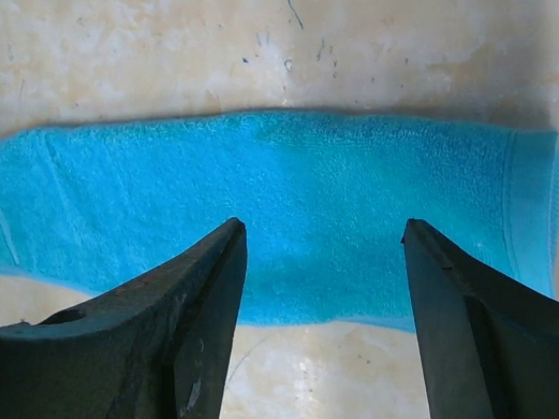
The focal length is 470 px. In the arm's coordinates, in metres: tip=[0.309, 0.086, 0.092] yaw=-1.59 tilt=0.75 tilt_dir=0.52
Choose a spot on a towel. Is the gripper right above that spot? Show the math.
Towel: at (70, 206)
Going straight down, the gripper lands at: (393, 178)
Offset right in the picture ≈ -0.237 m
Offset up in the picture ≈ -0.054 m
Picture right, in the arm's axes = (cos(yaw), sin(yaw)) = (cos(-1.59), sin(-1.59)) = (-0.019, -1.000)
Picture up, in the arm's axes = (-sin(yaw), cos(yaw)) = (1.000, -0.019)
Move = offset right × picture right + offset up × picture up = -0.237 × (-0.019, -1.000) + (-0.054) × (1.000, -0.019) = (-0.049, 0.238) m
Target = tip + move = (0.309, 0.086) + (-0.049, 0.238) = (0.260, 0.324) m
Length of the move = √((-0.049)² + 0.238²) = 0.243 m
Lined up (within 0.02 m)? 0.243 ≥ 0.02, so no
